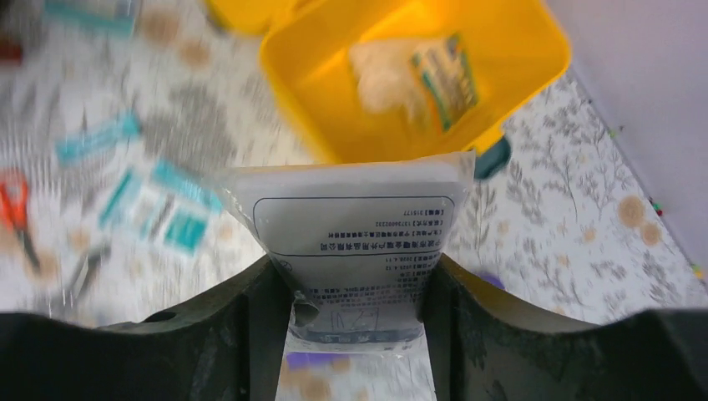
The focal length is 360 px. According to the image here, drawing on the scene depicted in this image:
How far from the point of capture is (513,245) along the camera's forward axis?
421 millimetres

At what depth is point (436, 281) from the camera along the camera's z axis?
4.41 inches

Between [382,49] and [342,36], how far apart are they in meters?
0.042

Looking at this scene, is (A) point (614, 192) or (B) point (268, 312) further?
(A) point (614, 192)

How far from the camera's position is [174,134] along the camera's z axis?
0.359 metres

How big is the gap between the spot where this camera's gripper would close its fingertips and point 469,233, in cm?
29.2

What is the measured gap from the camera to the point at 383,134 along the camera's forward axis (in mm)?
391

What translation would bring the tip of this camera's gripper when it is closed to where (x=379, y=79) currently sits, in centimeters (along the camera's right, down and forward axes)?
(2.3, -14.4, 21.5)

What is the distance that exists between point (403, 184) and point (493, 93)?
0.352 meters

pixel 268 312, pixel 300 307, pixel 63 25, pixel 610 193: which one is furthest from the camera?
pixel 610 193

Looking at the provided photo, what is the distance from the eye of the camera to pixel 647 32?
350 millimetres

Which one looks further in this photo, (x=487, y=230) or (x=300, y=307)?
(x=487, y=230)

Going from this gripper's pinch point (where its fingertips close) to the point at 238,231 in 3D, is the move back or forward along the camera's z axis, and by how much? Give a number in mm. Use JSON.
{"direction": "forward", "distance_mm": 219}

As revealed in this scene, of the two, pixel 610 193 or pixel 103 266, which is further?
pixel 610 193

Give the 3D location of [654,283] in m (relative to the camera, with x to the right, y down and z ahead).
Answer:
(0.377, 0.100, 0.454)

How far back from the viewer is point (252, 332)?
90 millimetres

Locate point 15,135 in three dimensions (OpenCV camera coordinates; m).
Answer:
(-0.320, -0.064, 0.334)

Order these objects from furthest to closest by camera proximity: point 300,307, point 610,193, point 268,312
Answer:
point 610,193 → point 300,307 → point 268,312

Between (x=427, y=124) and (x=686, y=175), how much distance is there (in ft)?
1.020

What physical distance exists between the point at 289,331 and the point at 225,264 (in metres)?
0.250

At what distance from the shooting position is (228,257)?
36.7 cm

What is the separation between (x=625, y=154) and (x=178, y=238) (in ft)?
1.743

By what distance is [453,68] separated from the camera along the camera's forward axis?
37.6 centimetres

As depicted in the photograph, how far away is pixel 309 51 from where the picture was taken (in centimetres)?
33.2

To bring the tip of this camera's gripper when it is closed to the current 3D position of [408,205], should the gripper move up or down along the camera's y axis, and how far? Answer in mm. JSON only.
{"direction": "up", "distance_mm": 18}

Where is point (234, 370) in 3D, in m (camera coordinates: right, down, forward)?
(-0.027, 0.036, 0.078)

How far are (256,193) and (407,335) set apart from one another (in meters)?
0.084
